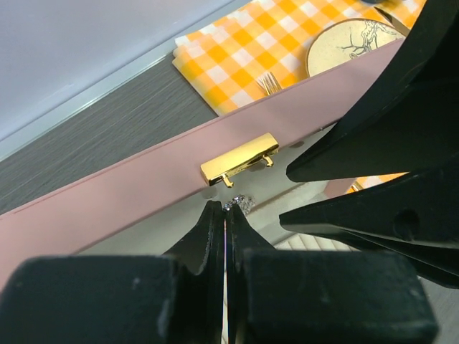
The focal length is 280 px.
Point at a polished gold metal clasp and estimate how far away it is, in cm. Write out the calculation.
Location: (232, 163)
Edge pixels: (206, 180), (278, 146)
Span in the image = √((278 − 206)² + (180 − 146)²) = 80 px
Physical span ≈ 3.4 cm
Distance = focal length × physical span / span in the image = 280 × 3.4 / 80 = 11.9 cm
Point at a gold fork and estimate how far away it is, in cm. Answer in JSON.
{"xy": [268, 82], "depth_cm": 40.3}
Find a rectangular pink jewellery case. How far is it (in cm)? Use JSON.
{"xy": [88, 211], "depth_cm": 10.8}
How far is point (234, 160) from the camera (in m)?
0.11
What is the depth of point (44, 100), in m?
0.37
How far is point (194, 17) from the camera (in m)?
0.44
